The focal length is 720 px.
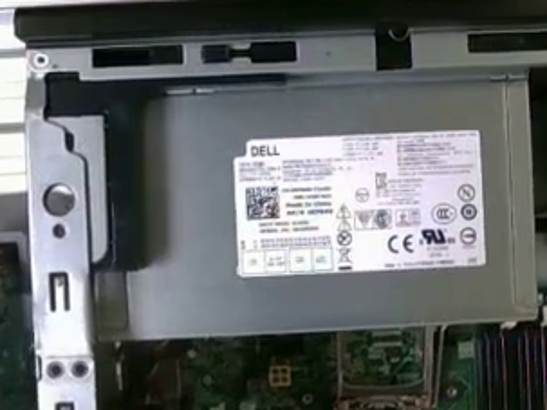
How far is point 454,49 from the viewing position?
0.22 meters

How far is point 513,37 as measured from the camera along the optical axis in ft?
0.71

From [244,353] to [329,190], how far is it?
0.539ft

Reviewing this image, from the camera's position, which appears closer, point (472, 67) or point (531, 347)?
point (472, 67)

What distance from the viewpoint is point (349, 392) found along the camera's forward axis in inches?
14.16

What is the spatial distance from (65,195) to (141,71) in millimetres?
43

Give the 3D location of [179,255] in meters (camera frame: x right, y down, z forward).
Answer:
(-0.029, 0.016, 0.221)

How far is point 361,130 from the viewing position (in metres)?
0.23

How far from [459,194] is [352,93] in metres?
0.05

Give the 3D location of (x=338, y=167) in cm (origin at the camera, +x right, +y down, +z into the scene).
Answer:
(2.0, -1.2, 22.4)

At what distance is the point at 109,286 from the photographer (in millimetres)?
218

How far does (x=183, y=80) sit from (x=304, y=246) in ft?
0.21

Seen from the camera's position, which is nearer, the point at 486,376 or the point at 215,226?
the point at 215,226

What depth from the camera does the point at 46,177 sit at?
205 mm

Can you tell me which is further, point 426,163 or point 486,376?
point 486,376

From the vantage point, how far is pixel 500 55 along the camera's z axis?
0.22 meters

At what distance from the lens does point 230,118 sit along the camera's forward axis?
0.22 m

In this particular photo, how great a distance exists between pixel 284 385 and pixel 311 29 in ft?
0.65

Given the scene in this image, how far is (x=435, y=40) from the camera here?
0.22 m

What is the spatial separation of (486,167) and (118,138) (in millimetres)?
114

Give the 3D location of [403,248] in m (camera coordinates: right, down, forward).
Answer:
(0.041, 0.014, 0.225)
